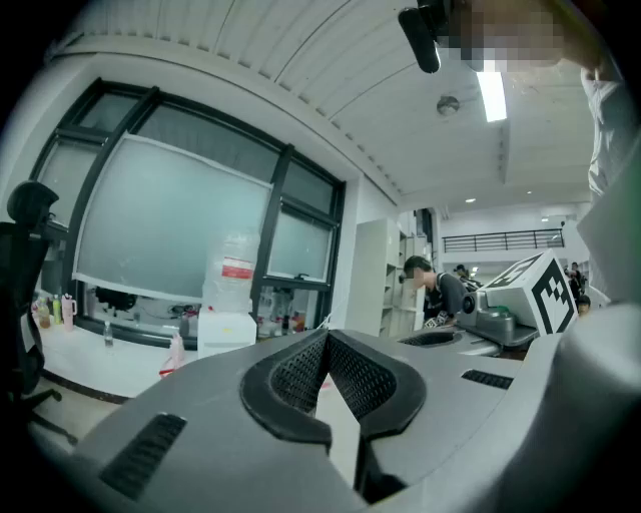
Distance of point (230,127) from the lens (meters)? 1.181 m
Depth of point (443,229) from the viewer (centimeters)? 528.9 cm
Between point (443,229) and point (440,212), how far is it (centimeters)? 79.1 cm
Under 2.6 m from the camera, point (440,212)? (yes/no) No
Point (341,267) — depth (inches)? 71.9 in
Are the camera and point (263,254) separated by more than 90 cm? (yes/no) Yes
